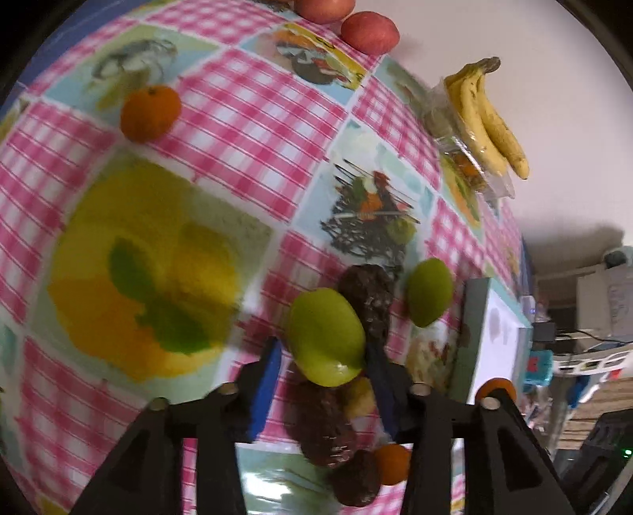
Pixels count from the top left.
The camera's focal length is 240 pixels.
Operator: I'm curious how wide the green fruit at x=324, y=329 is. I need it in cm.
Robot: 3.6 centimeters
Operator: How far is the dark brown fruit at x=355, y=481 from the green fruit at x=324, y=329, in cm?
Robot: 11.1 centimeters
